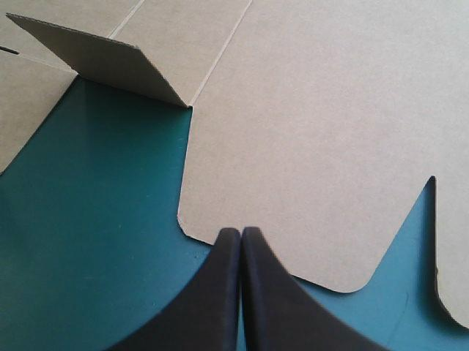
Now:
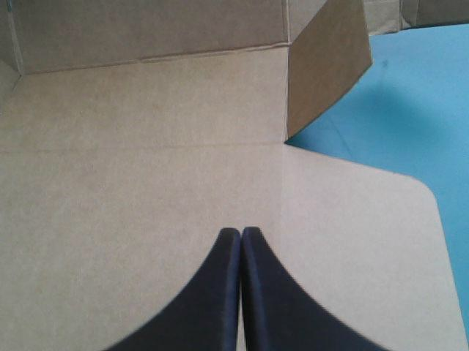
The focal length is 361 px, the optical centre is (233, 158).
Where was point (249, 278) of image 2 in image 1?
on the gripper
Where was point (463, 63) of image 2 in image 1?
out of view
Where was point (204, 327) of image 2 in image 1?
on the gripper
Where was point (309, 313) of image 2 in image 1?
on the gripper
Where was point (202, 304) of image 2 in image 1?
on the gripper
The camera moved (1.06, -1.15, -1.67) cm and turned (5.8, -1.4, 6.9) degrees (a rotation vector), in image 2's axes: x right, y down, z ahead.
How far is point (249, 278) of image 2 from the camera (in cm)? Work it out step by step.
In image 1: it moves with the camera, so can't triangulate
Depth by eye ≈ 8.9 cm
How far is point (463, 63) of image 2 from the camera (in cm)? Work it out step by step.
In image 1: out of view, so can't triangulate
Depth by eye ≈ 36.0 cm
